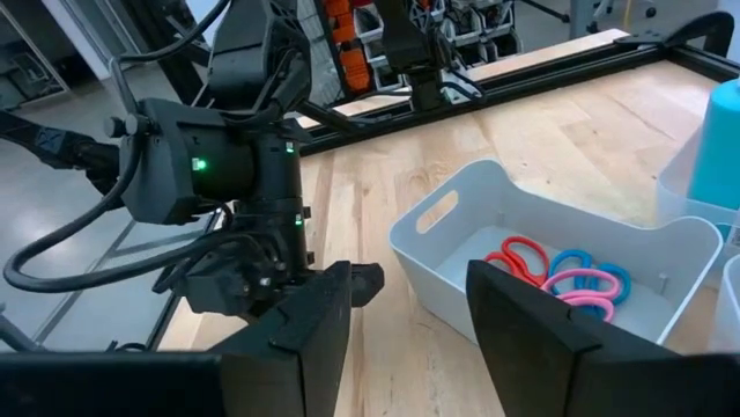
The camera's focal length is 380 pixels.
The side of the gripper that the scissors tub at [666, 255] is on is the right.
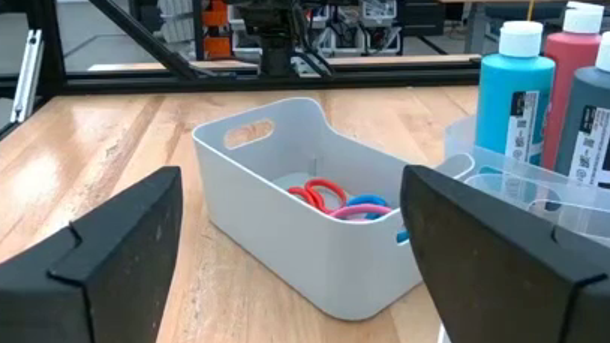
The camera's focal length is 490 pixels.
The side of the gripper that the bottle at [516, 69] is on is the right.
